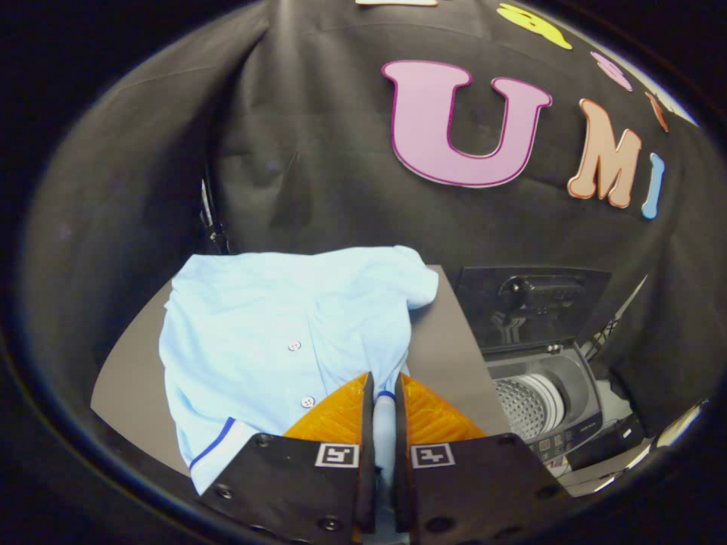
Compute the depth of pixel (485, 224) in camera coordinates.
=> 48.0 cm
Estimate how far pixel (507, 262) lies from the washing machine at (545, 393) in the physical scene.
=> 38.6 cm
Distance from pixel (472, 112) to pixel (485, 224)?
=> 27.6 cm
how far away is pixel (359, 192) from pixel (591, 339)
=> 132.1 cm
Tell me the distance between the camera and pixel (354, 99).
=> 33.6 cm
dist pixel (354, 99) to pixel (517, 443)?
=> 51.2 cm
What's the camera depth reading for pixel (591, 339)?
=> 80.9 cm
